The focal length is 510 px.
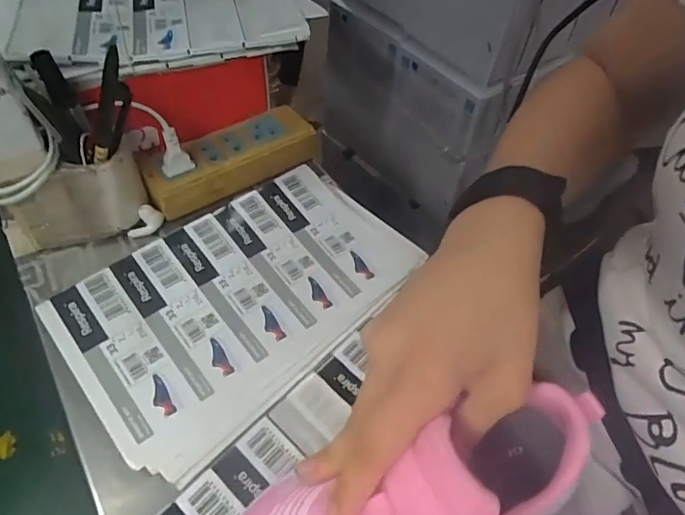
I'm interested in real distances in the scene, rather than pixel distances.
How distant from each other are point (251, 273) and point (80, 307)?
0.119 meters

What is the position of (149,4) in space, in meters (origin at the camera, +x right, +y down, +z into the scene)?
(-0.170, -0.222, 0.450)

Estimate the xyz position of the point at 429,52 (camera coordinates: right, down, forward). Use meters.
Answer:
(0.135, -0.317, 0.792)

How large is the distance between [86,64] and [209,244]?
0.163 metres

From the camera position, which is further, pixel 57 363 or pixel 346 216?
pixel 346 216

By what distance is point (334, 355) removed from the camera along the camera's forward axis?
35.5 cm

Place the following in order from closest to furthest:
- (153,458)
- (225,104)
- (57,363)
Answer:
(153,458) < (57,363) < (225,104)

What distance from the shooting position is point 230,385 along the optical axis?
0.339 metres

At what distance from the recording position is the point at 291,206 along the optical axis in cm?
43.1

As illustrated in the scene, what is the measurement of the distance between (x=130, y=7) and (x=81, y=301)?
0.876 feet

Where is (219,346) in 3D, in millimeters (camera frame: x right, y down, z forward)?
(-85, 61, 352)

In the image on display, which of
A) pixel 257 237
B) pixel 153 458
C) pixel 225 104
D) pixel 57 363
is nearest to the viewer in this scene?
pixel 153 458

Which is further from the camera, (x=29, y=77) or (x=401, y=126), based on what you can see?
(x=401, y=126)

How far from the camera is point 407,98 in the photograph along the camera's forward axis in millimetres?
961

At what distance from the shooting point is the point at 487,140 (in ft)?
2.792

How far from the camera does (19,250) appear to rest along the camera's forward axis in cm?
41.3

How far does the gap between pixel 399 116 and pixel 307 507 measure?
0.784 metres

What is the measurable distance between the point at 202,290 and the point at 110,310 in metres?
0.063

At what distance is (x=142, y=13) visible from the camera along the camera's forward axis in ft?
1.451

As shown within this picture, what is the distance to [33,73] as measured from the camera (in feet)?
1.187

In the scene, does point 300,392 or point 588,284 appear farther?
point 588,284

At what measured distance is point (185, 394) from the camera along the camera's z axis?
331mm

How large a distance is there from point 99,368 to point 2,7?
0.339m
